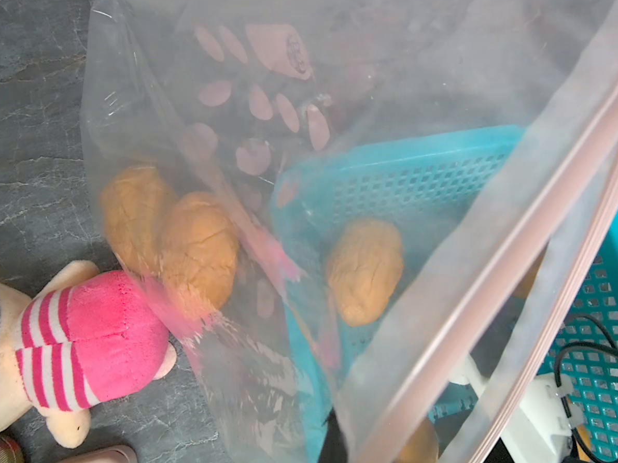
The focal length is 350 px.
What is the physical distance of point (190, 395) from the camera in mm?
317

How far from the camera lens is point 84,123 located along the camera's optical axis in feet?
1.20

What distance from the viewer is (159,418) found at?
314mm

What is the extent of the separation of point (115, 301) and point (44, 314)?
0.04m

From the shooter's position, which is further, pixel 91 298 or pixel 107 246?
pixel 107 246

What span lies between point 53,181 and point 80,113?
0.07 m

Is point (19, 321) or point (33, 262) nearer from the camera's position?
point (19, 321)

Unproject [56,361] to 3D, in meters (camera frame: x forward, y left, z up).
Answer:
(0.263, 0.169, -0.083)

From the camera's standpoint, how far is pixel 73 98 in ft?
1.22

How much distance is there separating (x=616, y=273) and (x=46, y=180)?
49.3 centimetres

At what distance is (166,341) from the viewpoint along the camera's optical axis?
300mm

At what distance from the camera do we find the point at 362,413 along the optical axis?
82 mm

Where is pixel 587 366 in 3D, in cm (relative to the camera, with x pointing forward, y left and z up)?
(25.8, -23.0, -10.5)

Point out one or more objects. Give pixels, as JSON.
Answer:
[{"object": "bag", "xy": [398, 95]}]

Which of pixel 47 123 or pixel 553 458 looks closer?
pixel 553 458

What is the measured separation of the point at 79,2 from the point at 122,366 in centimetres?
34.9

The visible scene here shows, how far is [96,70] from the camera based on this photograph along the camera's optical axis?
1.239 ft

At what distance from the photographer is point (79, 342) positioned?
0.869 ft
